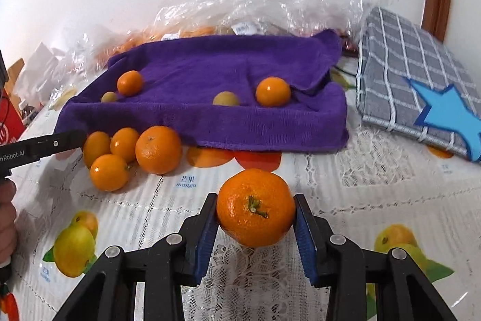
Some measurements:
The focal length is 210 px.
If the arm is centered on the blue star and needs to be centered on the mandarin at <123, 142>, does it move left or right in the camera view?
left
With a dark bar growing down from the image's top, would the large orange at <256, 206> stay uncovered longer than the blue star?
yes
Which direction, left or right, must x grow across the image so that the large orange at <256, 206> gets a larger x than the blue star?
left
When passing the large orange at <256, 206> over to the mandarin at <123, 142>, does the object travel rightward in the photo?
no
